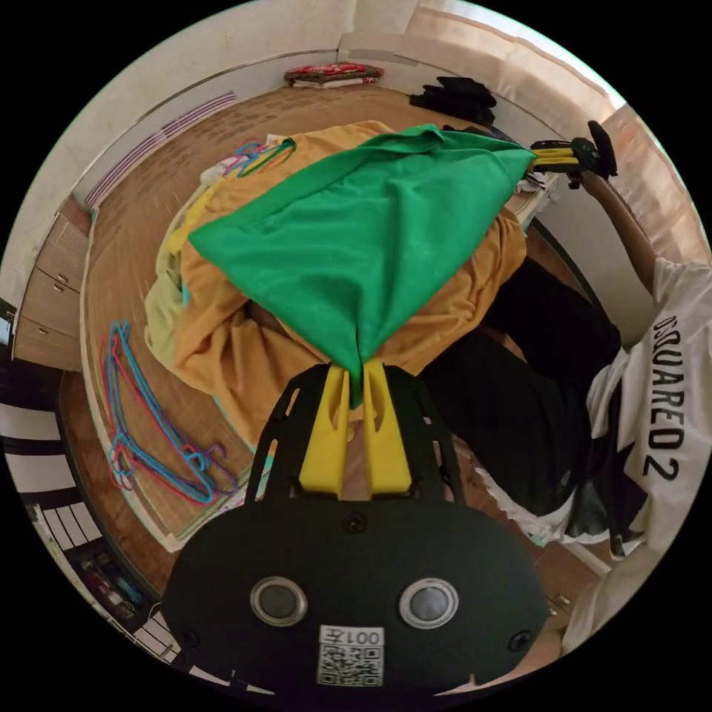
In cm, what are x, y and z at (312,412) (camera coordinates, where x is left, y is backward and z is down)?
(2.0, -8.6, 2.3)

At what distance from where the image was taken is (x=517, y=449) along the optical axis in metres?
0.224

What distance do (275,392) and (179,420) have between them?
228 mm

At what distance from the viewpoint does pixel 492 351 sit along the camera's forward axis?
276 mm

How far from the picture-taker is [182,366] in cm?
19.3

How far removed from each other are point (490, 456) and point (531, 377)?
133 mm

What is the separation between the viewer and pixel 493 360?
268 millimetres

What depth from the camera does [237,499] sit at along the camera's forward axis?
0.821 ft

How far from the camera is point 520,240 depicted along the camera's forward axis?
308 millimetres

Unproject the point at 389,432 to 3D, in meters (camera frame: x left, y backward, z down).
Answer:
(-0.012, -0.078, 0.029)

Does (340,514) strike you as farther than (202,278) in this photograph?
No

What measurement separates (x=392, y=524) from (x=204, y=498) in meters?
0.373

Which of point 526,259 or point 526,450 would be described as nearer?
point 526,450

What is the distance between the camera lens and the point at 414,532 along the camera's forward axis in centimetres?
4.3

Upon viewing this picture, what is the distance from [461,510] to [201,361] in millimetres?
254

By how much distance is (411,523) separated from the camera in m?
0.045

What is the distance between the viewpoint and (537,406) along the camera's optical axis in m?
0.213

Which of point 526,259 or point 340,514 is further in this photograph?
point 526,259

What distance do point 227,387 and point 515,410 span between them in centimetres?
35.1

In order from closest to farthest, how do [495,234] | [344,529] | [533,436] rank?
[344,529] < [533,436] < [495,234]

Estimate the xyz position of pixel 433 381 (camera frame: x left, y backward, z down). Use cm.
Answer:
(-11.0, -30.0, 3.3)

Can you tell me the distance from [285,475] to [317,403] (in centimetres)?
3.6

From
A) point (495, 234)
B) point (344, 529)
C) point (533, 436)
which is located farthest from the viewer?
point (495, 234)
